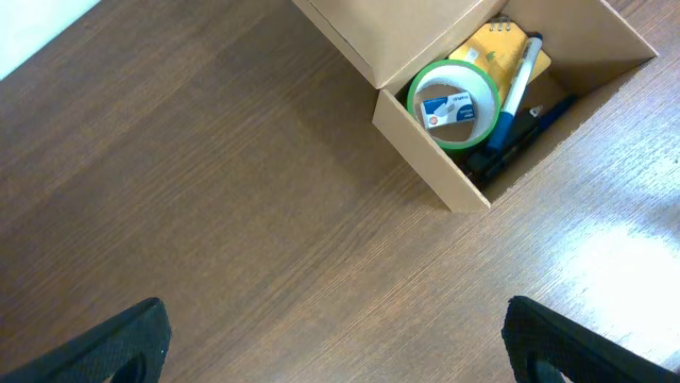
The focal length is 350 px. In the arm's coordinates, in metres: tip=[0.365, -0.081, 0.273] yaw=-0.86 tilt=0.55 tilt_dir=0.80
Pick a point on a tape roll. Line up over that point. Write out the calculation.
Tape roll: at (457, 73)
Where the gripper would land: (352, 247)
Error right in the picture ≈ 0.106 m
Error up in the picture ≈ 0.179 m
Picture right, in the arm's axes = (cos(yaw), sin(yaw)) = (cos(-0.86), sin(-0.86)) = (0.652, -0.758)
Picture up, in the arm's axes = (-sin(yaw), cos(yaw)) = (0.758, 0.652)
Move = error right × picture right + error up × picture up = 0.106 × (0.652, -0.758) + 0.179 × (0.758, 0.652) = (0.205, 0.036) m
New position = tip + move = (0.365, -0.081) + (0.205, 0.036) = (0.570, -0.045) m
Length of the move = √(0.205² + 0.036²) = 0.208 m
Lined up to begin with (within 0.02 m)? 0.208 ≥ 0.02, so no
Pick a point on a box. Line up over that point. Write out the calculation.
Box: at (393, 35)
Where the gripper would land: (352, 247)
Error right in the picture ≈ 0.034 m
Error up in the picture ≈ 0.183 m
Picture right, in the arm's axes = (cos(yaw), sin(yaw)) = (cos(-0.86), sin(-0.86)) = (0.652, -0.758)
Picture up, in the arm's axes = (-sin(yaw), cos(yaw)) = (0.758, 0.652)
Move = error right × picture right + error up × picture up = 0.034 × (0.652, -0.758) + 0.183 × (0.758, 0.652) = (0.161, 0.094) m
New position = tip + move = (0.365, -0.081) + (0.161, 0.094) = (0.526, 0.013) m
Length of the move = √(0.161² + 0.094²) = 0.186 m
Lined up to begin with (within 0.02 m)? 0.186 ≥ 0.02, so no
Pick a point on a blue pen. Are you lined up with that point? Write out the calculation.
Blue pen: at (534, 42)
Where the gripper would land: (352, 247)
Error right in the picture ≈ 0.187 m
Error up in the picture ≈ 0.216 m
Picture right, in the arm's axes = (cos(yaw), sin(yaw)) = (cos(-0.86), sin(-0.86)) = (0.652, -0.758)
Picture up, in the arm's axes = (-sin(yaw), cos(yaw)) = (0.758, 0.652)
Move = error right × picture right + error up × picture up = 0.187 × (0.652, -0.758) + 0.216 × (0.758, 0.652) = (0.286, -0.001) m
New position = tip + move = (0.365, -0.081) + (0.286, -0.001) = (0.651, -0.082) m
Length of the move = √(0.286² + (-0.001)²) = 0.286 m
Lined up (within 0.02 m)? 0.286 ≥ 0.02, so no
